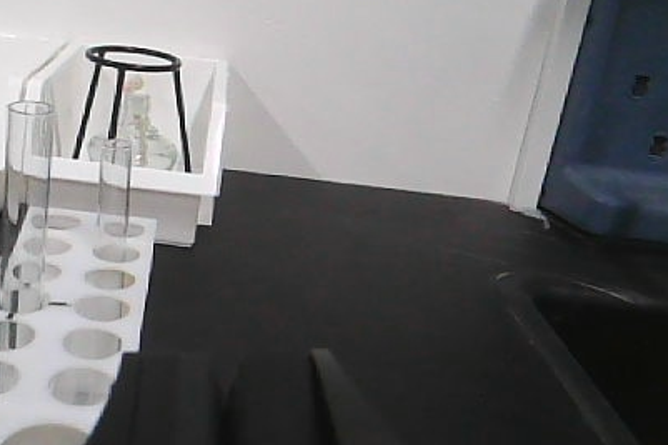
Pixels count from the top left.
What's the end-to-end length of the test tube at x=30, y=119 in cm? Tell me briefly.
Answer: Roughly 8.5 cm at its longest.
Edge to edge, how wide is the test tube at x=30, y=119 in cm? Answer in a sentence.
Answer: It measures about 1.7 cm.
